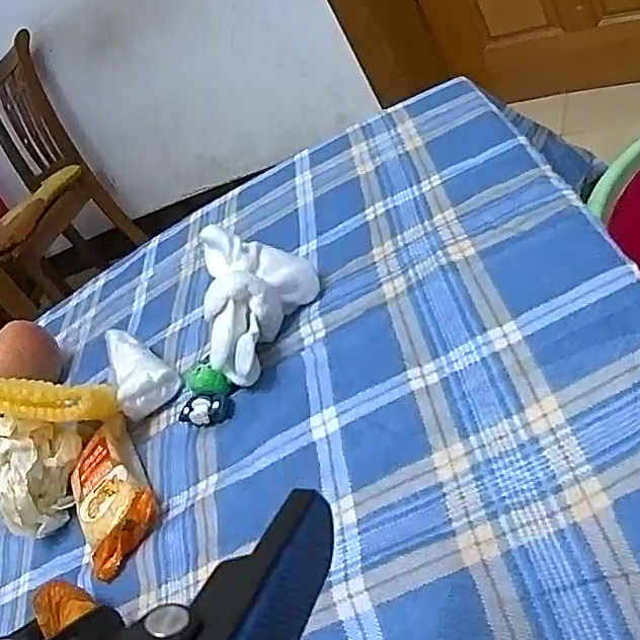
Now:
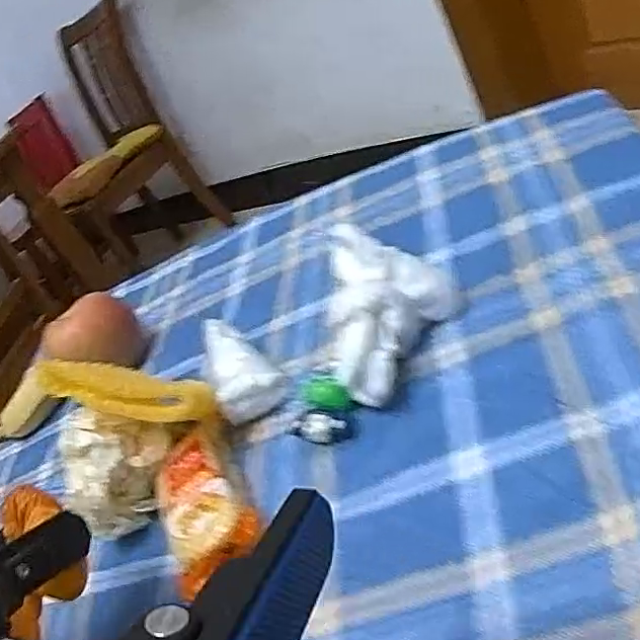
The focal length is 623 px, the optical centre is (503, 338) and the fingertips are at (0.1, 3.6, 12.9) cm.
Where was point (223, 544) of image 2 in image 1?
[122, 522]
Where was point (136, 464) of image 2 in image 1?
[51, 465]
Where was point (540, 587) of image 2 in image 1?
[381, 525]
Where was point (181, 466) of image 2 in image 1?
[89, 461]
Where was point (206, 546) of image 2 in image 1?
[109, 525]
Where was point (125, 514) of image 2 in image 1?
[46, 513]
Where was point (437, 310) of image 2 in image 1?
[302, 294]
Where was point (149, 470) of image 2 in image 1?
[64, 470]
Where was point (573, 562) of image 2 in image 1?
[410, 499]
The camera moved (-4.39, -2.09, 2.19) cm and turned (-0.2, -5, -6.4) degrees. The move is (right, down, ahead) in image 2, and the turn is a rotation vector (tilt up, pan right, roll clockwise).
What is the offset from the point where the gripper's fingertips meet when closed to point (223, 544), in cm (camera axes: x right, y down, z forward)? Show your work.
Same point in image 1: (122, 522)
Lens distortion: large, but it mostly cancels out here
Corrected for the turn = (122, 522) rotated by (0.2, 5, 6.4) degrees = (177, 472)
Parallax in y = 472 − 544 = -72 px
Pixels from centre = 472 − 338 = 134 px
Depth = (focal length × move down − pixels from centre × move ahead) / parallax = (623 × (-2.09) − 134 × 2.19) / (-72) = (-1302.07 − 293.46) / (-72) = -1595.53 / (-72) = 22.2 cm
Right of the camera ≈ -11.3 cm
Down from the camera ≈ 8.2 cm
Offset = (right, down, depth) − fingertips = (-11.3, 8.2, 22.2) − (0.1, 3.6, 12.9) = (-11.4, 4.6, 9.3) cm
Would closing now pinch that exact spot? no
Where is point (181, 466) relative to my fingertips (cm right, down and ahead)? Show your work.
Same point in image 1: (89, 461)
Lens distortion: large, but it mostly cancels out here
Corrected for the turn = (89, 461) rotated by (0.2, 5, 6.4) degrees = (153, 411)
Parallax in y = 411 − 466 = -55 px
Pixels from centre = 411 − 338 = 73 px
Depth = (focal length × move down − pixels from centre × move ahead) / parallax = (623 × (-2.09) − 73 × 2.19) / (-55) = (-1302.07 − 159.87) / (-55) = -1461.94 / (-55) = 26.6 cm
Right of the camera ≈ -15.5 cm
Down from the camera ≈ 6.1 cm
Offset = (right, down, depth) − fingertips = (-15.5, 6.1, 26.6) − (0.1, 3.6, 12.9) = (-15.6, 2.5, 13.7) cm
Would closing now pinch that exact spot? no
